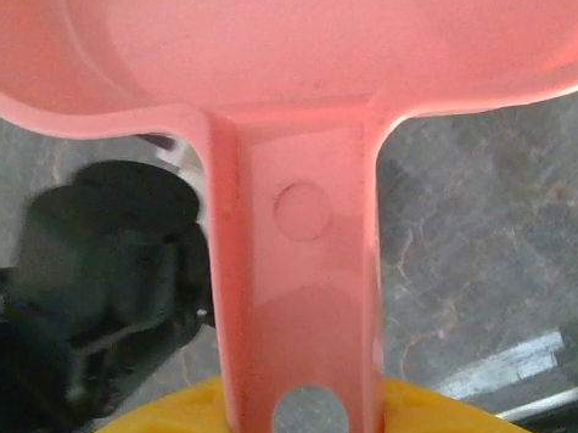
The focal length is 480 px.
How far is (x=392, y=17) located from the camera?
4.13 inches

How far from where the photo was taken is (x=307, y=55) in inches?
4.21

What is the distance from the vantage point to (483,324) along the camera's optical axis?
0.367 meters

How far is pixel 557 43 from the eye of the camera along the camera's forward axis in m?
0.093

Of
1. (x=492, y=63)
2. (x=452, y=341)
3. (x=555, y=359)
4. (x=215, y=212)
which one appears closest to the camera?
(x=215, y=212)

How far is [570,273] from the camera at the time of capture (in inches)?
13.15

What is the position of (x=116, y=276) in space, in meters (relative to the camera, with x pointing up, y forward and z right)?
(-0.026, 0.209, -0.074)

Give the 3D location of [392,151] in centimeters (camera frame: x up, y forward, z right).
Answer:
(5.3, 38.6, 8.5)

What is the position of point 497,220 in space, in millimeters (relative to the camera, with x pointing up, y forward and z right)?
(-3, 354, 159)

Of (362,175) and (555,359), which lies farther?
(555,359)

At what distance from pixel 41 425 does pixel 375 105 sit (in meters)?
0.203

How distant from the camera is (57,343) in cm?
20.5

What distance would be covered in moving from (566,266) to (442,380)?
0.445 feet

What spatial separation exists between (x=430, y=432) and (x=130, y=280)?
173 mm

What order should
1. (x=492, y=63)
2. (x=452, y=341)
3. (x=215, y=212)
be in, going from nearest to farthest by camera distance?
(x=215, y=212)
(x=492, y=63)
(x=452, y=341)

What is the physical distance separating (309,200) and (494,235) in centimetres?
32.5

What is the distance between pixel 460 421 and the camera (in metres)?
0.070

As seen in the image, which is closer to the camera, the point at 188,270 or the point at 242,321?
the point at 242,321

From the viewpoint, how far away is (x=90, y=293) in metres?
0.204

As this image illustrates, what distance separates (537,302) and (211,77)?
1.076 feet

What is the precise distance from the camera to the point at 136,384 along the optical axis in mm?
245

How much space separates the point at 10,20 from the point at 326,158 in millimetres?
75

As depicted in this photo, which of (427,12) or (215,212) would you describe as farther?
(427,12)
